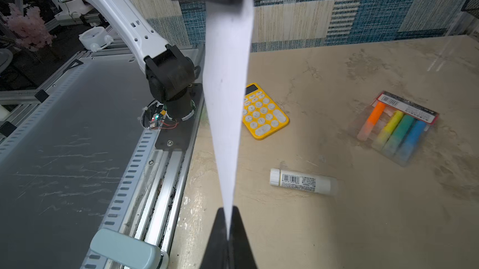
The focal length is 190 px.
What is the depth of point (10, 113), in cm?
55.7
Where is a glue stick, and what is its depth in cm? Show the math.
Location: (294, 180)
Opposite edges: (270, 176), (337, 187)
Apparent span = √((337 - 270)² + (187 - 176)²) = 68 px
True span ≈ 11.0 cm
Depth = focal length × true span / apparent span = 190 × 11.0 / 68 = 30.7 cm
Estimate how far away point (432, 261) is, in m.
0.23
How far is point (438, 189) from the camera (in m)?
0.28
